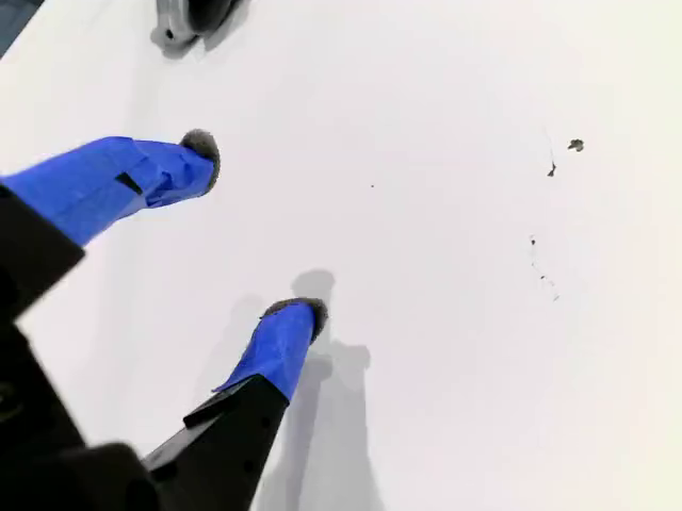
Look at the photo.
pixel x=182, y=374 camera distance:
20 cm
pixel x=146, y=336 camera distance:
22 cm
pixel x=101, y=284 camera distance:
26 cm
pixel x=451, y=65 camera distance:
16 cm
